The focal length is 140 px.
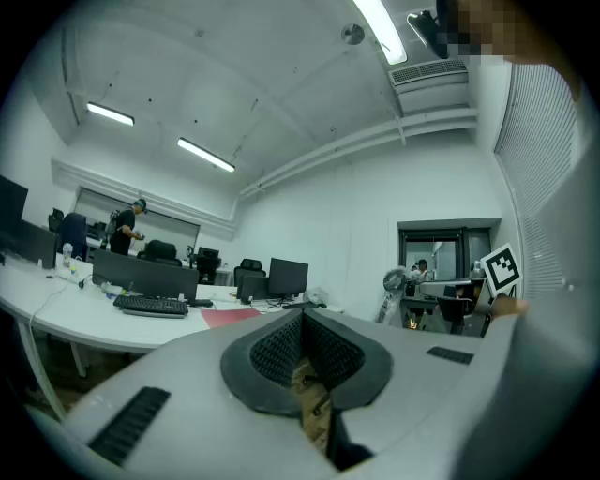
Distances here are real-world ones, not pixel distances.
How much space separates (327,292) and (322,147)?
6.711 feet

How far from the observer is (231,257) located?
4.030m

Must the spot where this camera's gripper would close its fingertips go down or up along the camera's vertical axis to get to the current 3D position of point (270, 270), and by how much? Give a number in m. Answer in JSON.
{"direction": "down", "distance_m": 0.259}

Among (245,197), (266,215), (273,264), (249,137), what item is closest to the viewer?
(273,264)

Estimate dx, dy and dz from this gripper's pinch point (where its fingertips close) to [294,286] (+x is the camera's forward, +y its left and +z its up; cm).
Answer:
(148.7, 7.7, -50.5)

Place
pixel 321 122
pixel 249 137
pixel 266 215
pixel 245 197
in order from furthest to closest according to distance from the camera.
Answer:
1. pixel 245 197
2. pixel 266 215
3. pixel 249 137
4. pixel 321 122

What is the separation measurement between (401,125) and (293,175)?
225.4 cm

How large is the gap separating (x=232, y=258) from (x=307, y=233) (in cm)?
281.4

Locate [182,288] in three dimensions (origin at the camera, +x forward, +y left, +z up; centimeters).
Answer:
(85.1, 89.4, -37.5)

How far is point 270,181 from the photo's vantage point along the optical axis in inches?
118.42

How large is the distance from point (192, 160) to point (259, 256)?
3.132m

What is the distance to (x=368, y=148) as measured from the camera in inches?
73.81

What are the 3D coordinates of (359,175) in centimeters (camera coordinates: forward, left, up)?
(189.0, -86.3, 92.7)

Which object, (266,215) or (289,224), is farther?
(266,215)

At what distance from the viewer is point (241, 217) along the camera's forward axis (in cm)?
419.0

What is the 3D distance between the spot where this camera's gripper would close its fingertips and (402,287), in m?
1.153

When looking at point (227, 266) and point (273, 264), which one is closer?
point (273, 264)

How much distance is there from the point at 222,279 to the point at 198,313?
335.6 centimetres

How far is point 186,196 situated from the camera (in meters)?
2.943

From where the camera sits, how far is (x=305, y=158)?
6.885ft

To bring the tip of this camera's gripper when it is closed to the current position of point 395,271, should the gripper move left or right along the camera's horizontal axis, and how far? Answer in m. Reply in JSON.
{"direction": "right", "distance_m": 0.672}

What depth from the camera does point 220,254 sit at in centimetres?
386.7

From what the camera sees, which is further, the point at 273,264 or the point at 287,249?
the point at 287,249

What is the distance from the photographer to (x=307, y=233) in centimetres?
227.8

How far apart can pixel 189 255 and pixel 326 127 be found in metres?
3.314

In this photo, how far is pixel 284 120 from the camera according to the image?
6.243 ft

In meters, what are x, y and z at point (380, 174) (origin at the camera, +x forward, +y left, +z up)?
(1.677, -1.078, 0.870)
